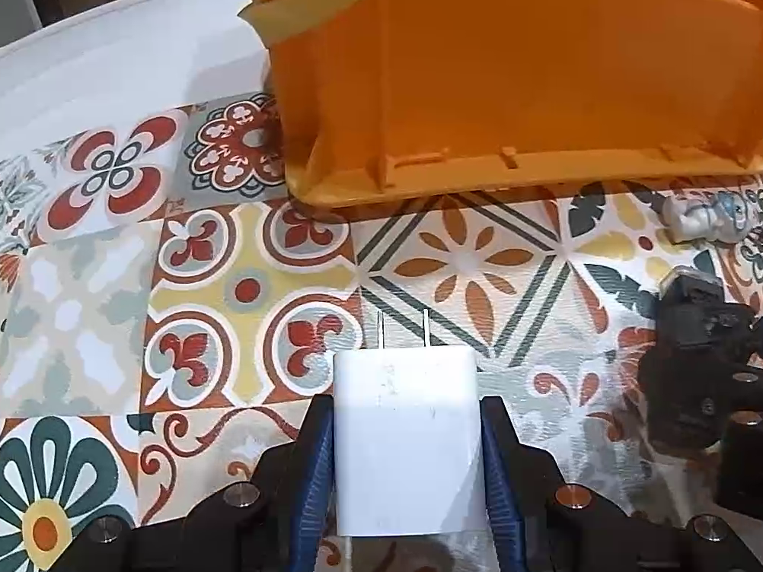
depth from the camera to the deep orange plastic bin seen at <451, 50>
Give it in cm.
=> 15 centimeters
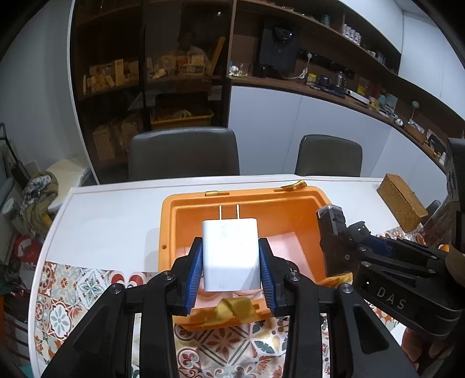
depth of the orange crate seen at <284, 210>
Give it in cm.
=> 33 centimeters
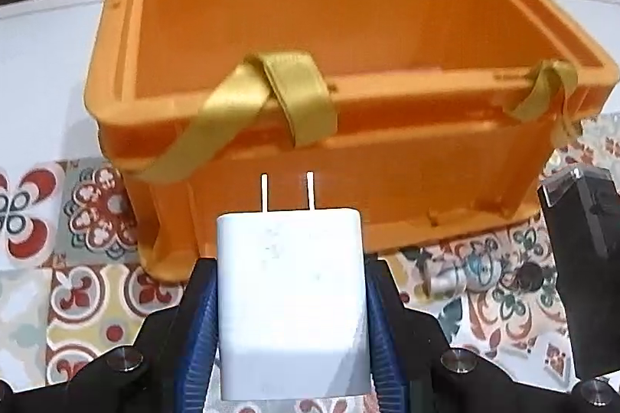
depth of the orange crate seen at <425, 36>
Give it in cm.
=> 40 centimeters
